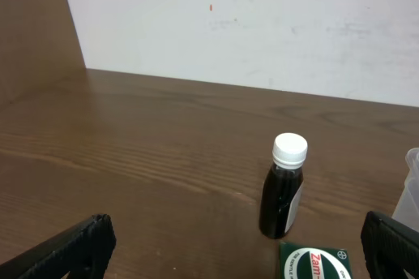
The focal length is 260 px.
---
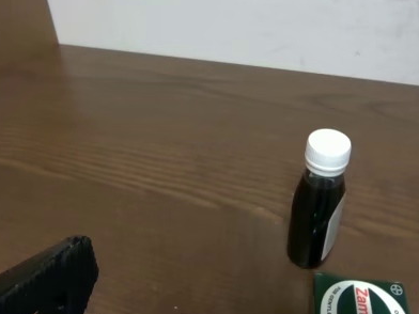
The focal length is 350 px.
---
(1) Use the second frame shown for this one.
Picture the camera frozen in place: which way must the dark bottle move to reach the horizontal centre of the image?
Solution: left
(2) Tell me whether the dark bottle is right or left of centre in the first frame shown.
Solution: right
